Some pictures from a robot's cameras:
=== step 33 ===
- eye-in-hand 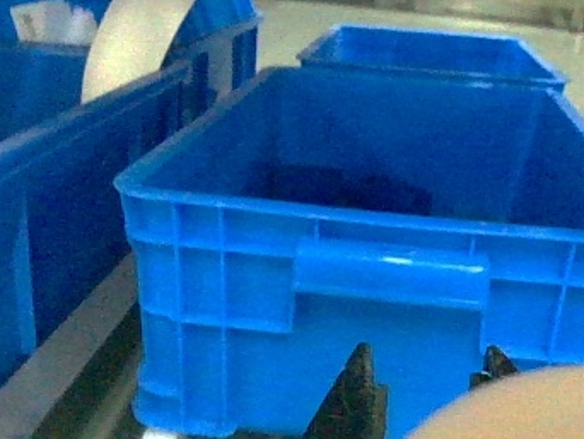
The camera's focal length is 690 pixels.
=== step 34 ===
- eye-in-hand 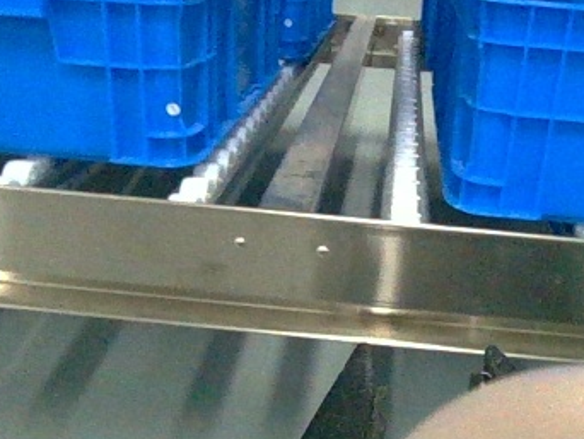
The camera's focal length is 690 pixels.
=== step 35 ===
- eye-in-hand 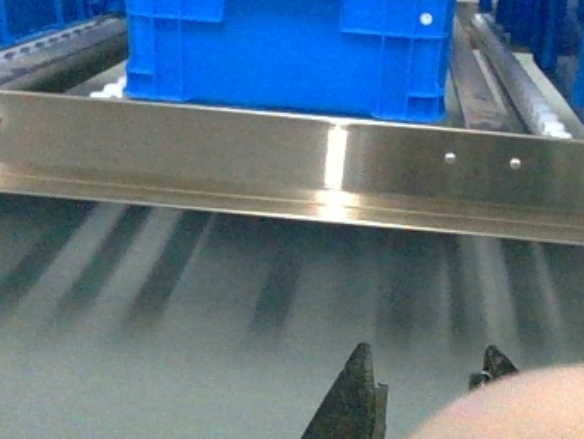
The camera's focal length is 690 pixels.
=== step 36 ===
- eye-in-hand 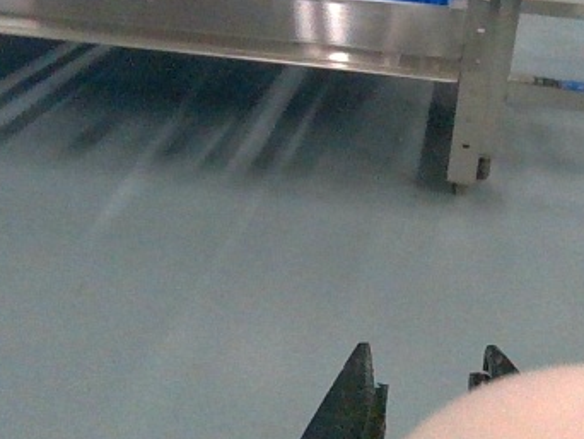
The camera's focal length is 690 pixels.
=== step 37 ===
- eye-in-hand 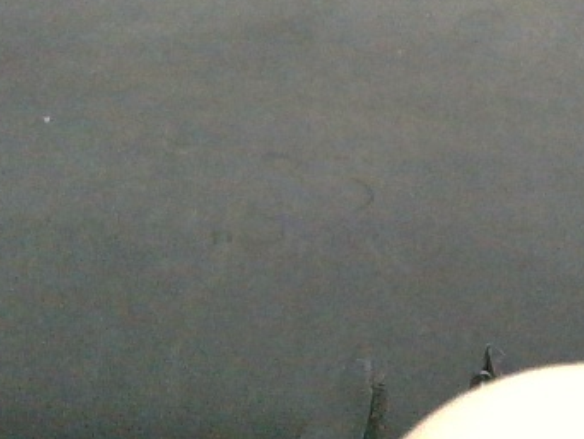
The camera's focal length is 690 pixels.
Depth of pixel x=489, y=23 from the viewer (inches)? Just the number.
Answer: 31.2
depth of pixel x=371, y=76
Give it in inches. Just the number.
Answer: 25.2
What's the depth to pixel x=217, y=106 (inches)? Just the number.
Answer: 22.8
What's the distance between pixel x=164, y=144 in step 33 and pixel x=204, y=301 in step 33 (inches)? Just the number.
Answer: 4.6
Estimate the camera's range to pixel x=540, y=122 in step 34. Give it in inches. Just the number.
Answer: 18.6
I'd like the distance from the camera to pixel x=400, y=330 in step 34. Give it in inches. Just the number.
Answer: 19.9
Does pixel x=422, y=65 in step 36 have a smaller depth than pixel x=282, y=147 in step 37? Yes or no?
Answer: No.
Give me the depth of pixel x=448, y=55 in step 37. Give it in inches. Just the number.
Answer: 27.4
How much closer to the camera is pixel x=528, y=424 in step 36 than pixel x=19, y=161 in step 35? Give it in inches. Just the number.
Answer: 23.4
